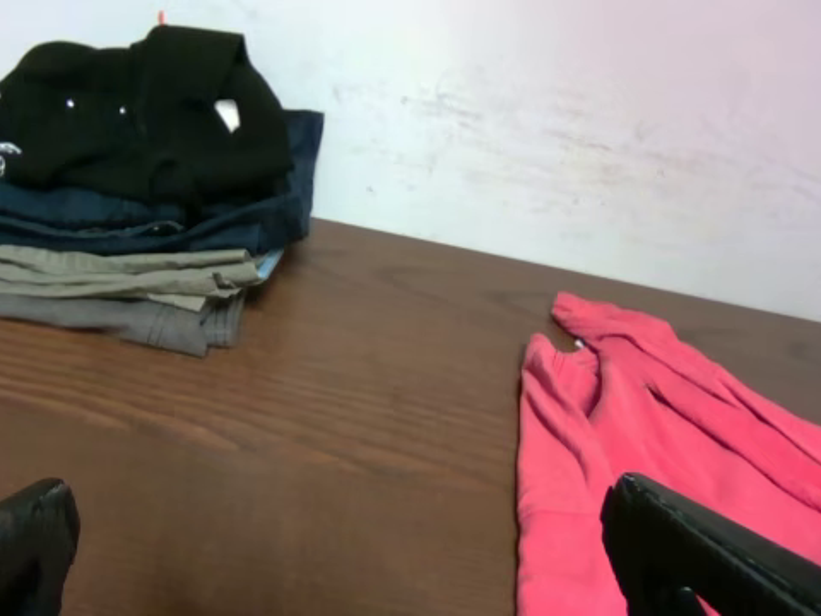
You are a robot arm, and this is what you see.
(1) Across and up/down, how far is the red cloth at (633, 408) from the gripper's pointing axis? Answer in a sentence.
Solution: Aligning the claw with the red cloth at (633, 408) in the gripper frame takes 21.4 cm right and 17.2 cm down.
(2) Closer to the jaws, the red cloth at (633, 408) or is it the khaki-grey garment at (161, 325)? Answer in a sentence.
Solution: The khaki-grey garment sits closer.
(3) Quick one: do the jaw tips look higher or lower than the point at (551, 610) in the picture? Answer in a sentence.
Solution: In the picture, the jaw tips appear higher than the point at (551, 610).
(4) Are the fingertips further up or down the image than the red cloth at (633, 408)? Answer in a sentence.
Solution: The fingertips are further down in the image.
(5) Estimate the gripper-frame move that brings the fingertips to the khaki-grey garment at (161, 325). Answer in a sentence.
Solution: Shift 12.0 cm left, 9.9 cm down and 25.3 cm forward.
